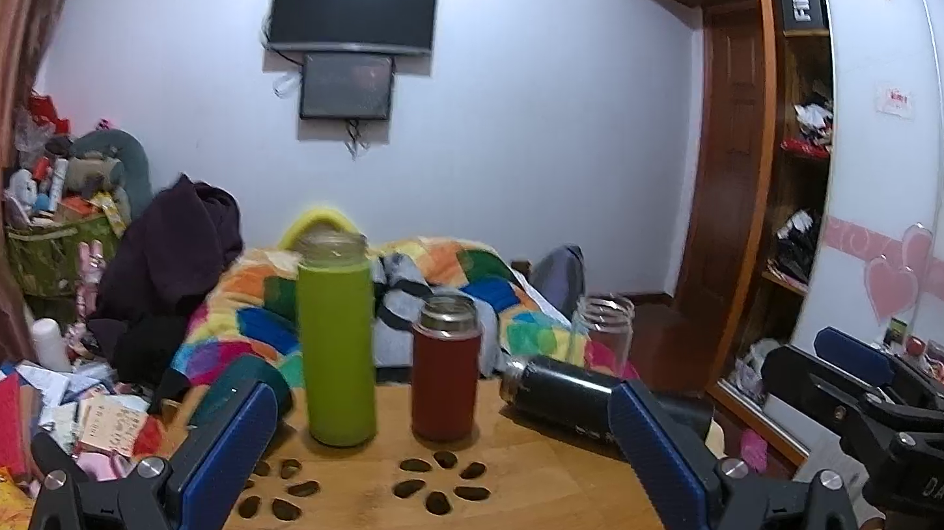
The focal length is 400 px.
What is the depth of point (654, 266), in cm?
236.3
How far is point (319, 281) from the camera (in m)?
0.285
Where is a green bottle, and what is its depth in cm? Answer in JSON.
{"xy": [333, 287], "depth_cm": 28.7}
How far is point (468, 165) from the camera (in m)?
1.864
